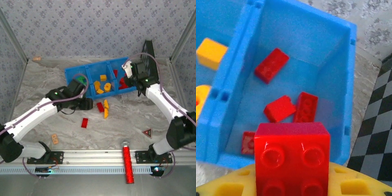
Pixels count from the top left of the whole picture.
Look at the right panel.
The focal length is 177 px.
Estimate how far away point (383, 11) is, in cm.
35.1
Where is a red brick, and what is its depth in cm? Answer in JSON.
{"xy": [292, 171], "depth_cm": 6.4}
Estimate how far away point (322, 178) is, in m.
0.07
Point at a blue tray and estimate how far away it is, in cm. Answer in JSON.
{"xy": [349, 84], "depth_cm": 22.9}
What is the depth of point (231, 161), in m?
0.21
